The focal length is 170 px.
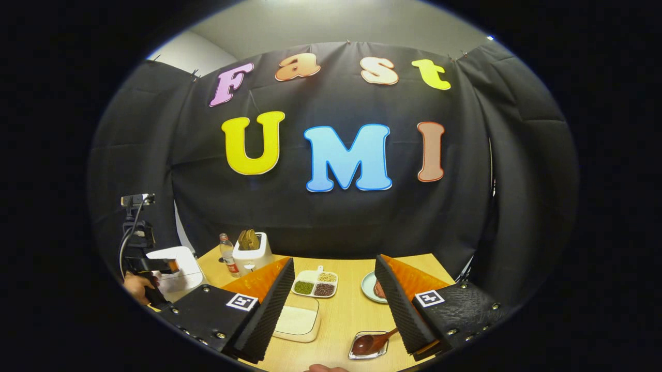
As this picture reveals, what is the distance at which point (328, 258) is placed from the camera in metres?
0.735

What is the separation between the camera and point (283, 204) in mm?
700

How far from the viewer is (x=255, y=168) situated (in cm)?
67.2

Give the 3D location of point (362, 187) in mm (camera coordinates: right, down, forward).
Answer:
(125, -6, 678)

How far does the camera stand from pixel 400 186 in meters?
0.671

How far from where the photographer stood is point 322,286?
0.499 m

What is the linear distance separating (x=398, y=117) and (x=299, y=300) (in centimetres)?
89.2

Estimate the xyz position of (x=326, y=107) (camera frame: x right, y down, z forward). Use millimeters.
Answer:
(-28, -403, 638)

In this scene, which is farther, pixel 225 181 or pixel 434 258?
pixel 225 181

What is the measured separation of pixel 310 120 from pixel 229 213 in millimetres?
636

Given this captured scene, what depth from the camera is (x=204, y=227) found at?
0.669 metres

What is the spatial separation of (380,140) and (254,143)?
0.554 meters

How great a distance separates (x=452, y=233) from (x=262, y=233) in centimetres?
90.3

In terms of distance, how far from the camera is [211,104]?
0.601 meters

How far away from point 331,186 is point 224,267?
0.642m

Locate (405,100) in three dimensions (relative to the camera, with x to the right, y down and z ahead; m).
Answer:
(0.336, -0.466, 0.610)

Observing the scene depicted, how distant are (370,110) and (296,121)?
12.71 inches

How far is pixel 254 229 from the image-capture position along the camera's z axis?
2.365 ft

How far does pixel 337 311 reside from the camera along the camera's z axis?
37.6 cm
